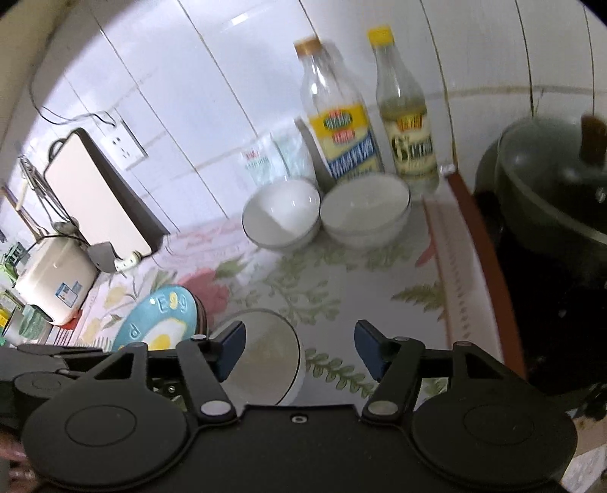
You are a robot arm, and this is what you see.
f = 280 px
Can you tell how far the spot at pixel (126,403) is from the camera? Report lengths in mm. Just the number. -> 52
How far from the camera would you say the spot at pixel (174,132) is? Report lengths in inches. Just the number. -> 17.2
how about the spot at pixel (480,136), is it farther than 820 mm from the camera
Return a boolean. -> False
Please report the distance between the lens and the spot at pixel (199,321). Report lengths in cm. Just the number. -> 34.1
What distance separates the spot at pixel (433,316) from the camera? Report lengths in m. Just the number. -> 0.271
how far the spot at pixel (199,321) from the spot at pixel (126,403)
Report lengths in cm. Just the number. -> 30.4
